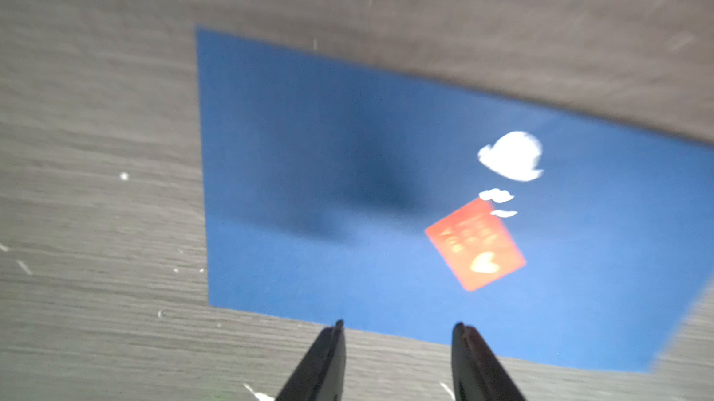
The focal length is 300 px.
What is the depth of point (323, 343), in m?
0.082
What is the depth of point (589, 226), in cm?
12.2
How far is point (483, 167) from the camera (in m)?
0.112
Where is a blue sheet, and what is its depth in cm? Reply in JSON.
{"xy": [339, 147], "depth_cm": 10.8}
